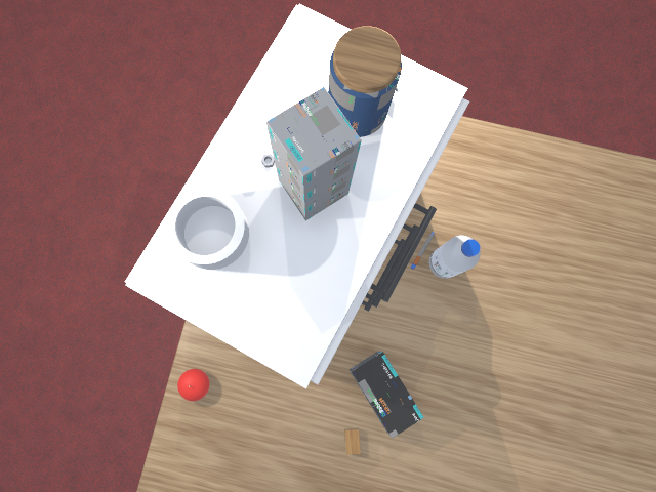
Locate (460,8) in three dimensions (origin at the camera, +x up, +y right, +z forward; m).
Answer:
(1.007, 0.563, 2.221)

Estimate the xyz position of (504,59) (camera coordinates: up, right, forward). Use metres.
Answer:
(0.775, 0.736, 2.185)

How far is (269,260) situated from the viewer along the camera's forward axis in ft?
2.283

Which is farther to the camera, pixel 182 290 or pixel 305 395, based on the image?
pixel 305 395

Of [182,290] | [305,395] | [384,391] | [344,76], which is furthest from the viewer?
[305,395]

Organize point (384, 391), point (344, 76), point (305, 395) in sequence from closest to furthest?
point (344, 76), point (384, 391), point (305, 395)

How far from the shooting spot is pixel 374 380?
0.986 m

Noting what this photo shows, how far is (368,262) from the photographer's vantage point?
2.294ft

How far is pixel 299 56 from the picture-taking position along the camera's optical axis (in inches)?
29.49

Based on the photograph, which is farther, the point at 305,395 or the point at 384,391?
the point at 305,395

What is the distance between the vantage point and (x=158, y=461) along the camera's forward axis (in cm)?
101.8

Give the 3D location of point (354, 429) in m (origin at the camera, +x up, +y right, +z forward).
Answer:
(-0.362, 0.051, 1.023)

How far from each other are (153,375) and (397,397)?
1239mm

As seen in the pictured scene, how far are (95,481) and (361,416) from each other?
1.313m

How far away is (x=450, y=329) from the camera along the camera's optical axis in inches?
42.54

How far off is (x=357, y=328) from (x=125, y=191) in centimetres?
135.3

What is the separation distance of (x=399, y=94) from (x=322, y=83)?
111 millimetres

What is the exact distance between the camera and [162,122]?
2095 millimetres

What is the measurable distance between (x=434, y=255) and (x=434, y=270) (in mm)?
35

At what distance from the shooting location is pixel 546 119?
2.144m

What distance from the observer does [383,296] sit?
0.756m

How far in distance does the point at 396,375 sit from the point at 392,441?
0.152 m
